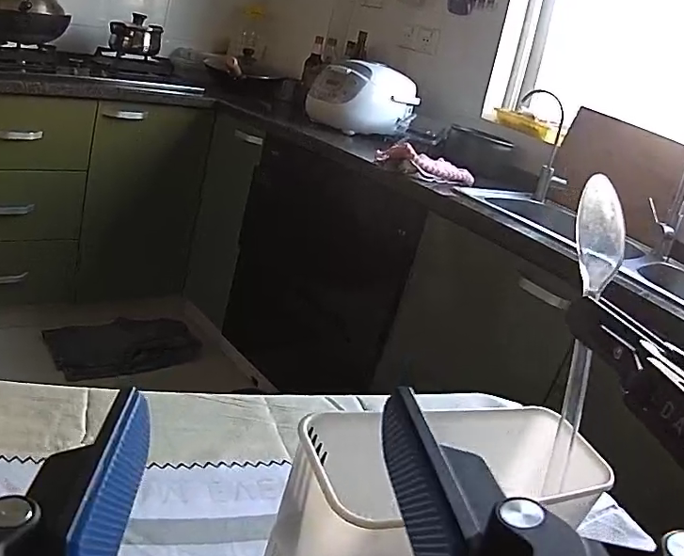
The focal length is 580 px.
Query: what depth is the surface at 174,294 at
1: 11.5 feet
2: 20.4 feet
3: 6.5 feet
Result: 3
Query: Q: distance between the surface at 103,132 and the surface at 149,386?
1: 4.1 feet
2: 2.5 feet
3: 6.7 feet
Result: 2
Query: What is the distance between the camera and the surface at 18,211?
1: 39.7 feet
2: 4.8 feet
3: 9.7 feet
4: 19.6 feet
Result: 2
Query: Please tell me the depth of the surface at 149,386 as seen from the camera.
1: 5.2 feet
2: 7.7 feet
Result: 1
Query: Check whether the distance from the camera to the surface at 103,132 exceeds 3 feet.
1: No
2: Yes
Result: 2
